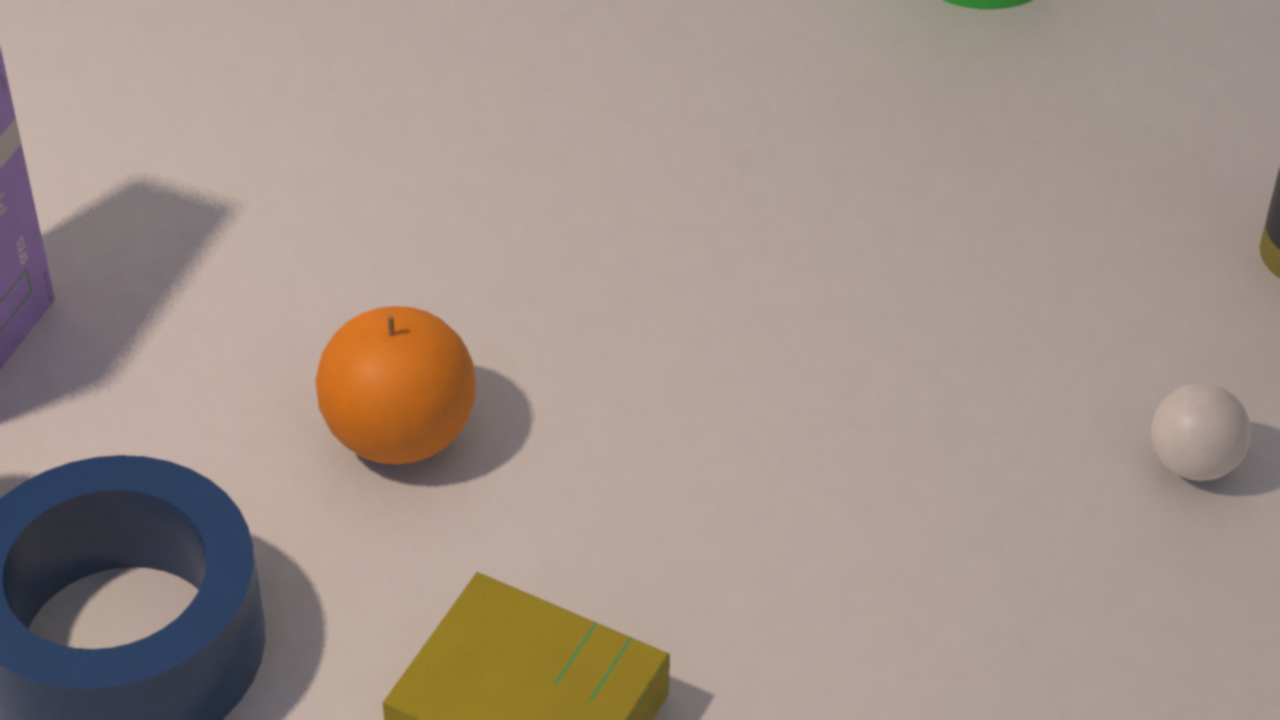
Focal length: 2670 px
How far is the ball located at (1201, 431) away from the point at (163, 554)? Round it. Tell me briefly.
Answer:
Estimated: 0.42 m.
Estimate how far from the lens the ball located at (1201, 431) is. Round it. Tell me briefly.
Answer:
1.07 m, roughly.
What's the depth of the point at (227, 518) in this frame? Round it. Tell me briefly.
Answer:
Looks like 1.02 m.
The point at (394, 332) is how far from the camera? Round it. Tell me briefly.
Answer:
1.07 m.
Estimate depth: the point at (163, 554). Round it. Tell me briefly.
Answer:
Somewhere near 1.05 m.
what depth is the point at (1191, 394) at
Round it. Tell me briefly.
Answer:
Its depth is about 1.08 m.
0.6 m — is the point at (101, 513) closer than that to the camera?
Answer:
No
